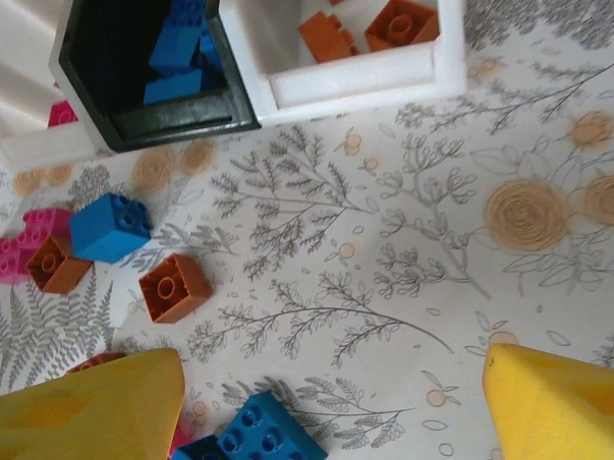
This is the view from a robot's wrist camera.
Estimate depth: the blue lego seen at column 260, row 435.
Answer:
About 0.201 m.
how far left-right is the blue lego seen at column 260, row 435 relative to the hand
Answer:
Left 0.036 m.
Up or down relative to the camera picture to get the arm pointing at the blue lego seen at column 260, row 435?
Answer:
Down.
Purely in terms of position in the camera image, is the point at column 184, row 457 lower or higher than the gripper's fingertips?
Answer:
Lower.
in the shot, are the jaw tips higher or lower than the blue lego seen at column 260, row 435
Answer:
Higher.
